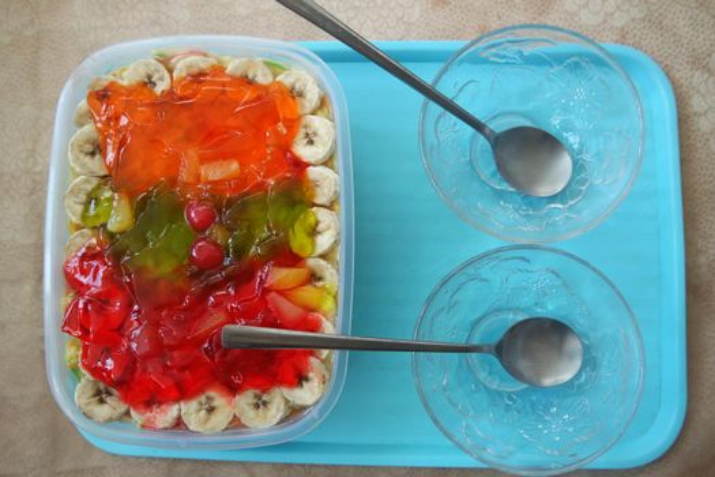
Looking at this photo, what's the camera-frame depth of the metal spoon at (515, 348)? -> 21.9 in.
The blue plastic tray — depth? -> 23.6 in.
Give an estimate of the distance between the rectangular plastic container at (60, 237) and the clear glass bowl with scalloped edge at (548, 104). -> 11.2 in.
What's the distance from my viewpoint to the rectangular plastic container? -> 22.1 in.
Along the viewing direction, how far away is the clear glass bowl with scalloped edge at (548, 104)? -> 22.8 in.
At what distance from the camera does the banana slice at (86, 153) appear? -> 22.0 in.
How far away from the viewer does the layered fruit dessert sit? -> 21.3 in.
